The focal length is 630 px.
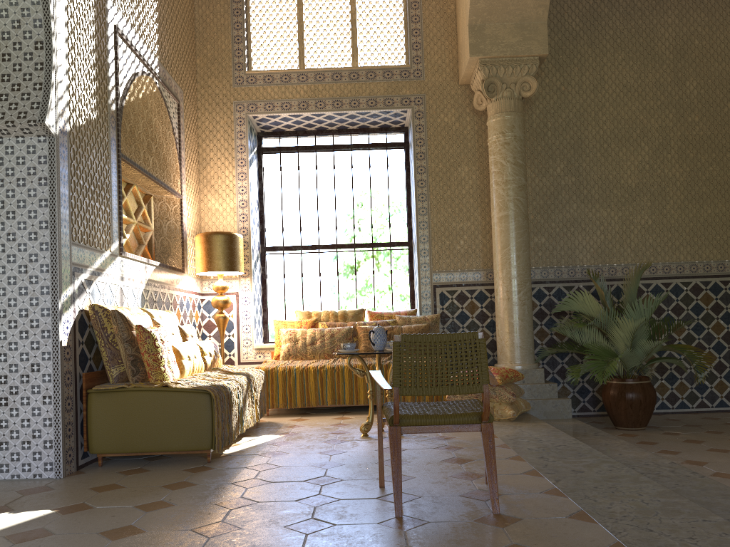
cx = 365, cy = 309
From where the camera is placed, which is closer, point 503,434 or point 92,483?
point 92,483

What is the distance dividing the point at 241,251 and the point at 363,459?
191 inches

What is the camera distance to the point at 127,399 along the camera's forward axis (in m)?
6.03

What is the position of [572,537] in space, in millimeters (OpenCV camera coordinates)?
(1203, 1325, 3655)

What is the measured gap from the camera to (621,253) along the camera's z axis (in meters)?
10.7

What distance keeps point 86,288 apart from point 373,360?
449 cm

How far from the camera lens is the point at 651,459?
21.2 feet

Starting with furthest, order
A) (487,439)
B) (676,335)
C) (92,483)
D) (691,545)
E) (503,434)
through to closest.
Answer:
(676,335)
(503,434)
(92,483)
(487,439)
(691,545)

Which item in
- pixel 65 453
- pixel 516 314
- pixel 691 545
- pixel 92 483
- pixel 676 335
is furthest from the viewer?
pixel 676 335

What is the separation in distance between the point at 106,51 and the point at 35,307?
3.15m

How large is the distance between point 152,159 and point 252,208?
8.74 ft

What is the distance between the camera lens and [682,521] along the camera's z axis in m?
3.89

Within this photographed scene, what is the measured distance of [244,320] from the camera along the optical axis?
420 inches

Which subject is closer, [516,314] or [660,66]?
[516,314]

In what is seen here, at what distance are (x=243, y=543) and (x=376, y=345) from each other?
3.90m

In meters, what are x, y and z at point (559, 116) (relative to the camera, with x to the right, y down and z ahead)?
(3.32, -3.28, 10.75)

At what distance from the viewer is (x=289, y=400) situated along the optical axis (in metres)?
9.30

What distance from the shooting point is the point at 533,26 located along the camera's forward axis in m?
9.67

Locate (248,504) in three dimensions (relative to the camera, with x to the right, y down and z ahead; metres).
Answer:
(-0.85, 1.43, 4.60)

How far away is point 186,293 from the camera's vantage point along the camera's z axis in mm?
9762

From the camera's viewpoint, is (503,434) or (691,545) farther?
(503,434)

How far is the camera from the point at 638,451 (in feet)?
22.5

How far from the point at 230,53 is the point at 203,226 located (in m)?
3.02
